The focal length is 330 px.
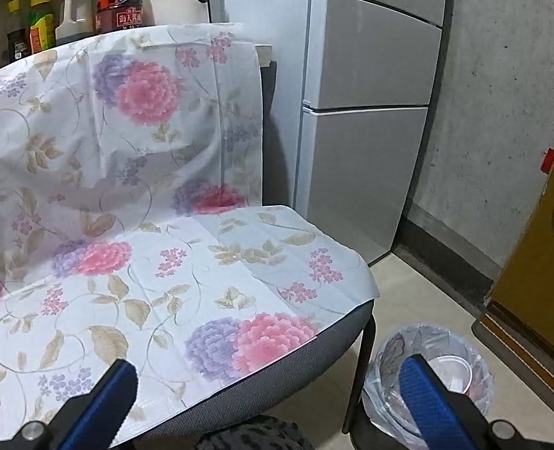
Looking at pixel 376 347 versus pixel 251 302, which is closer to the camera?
pixel 251 302

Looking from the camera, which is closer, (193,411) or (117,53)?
(193,411)

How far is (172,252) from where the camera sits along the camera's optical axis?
1.645 feet

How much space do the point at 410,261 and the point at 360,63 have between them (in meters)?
0.830

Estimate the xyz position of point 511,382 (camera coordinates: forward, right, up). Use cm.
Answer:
(76.5, 77.2, -47.2)

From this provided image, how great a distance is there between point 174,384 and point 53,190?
1.178 ft

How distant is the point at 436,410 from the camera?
0.249ft

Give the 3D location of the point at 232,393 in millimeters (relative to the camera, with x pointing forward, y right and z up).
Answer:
(305, -46, -173)

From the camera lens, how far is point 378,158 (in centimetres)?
86.5

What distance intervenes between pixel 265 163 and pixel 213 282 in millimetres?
486

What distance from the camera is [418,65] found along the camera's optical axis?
2.557ft

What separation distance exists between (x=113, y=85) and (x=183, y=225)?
279mm

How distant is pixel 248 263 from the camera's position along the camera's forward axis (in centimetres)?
47.7

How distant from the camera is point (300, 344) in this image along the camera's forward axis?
0.356 meters

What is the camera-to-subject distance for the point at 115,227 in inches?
21.05

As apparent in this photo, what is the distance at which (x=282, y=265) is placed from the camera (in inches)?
18.48

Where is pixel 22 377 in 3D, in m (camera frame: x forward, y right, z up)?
(0.272, -0.307, -0.169)

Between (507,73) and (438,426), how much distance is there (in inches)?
41.89

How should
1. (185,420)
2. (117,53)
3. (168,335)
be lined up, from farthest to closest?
(117,53) → (168,335) → (185,420)

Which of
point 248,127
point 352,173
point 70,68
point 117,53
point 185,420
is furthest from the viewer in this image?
point 352,173

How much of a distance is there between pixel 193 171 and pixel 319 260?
0.278m

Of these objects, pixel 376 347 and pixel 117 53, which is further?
pixel 376 347

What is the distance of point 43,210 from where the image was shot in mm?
430
